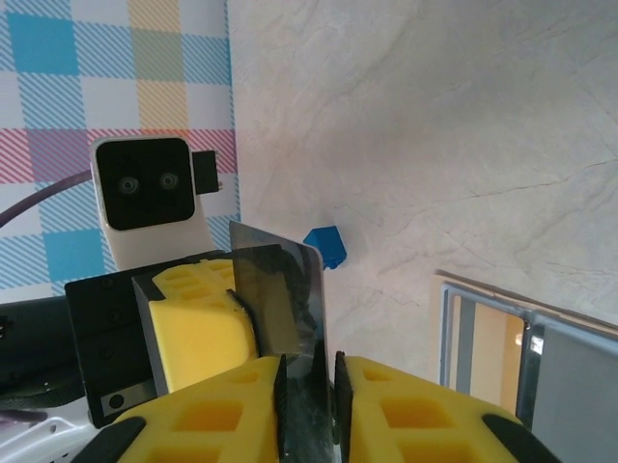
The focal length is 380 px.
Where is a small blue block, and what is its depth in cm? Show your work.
Pixel: (324, 238)
Opposite edges: (316, 229), (341, 263)
Span in pixels = sqrt((341 - 316)^2 + (263 - 229)^2) = 42 px
Actual span: about 4.8 cm
Depth = focal length * actual span / span in pixels = 380 * 4.8 / 42 = 43.4 cm
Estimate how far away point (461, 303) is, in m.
0.289
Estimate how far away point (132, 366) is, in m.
0.173
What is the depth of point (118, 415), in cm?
17.0
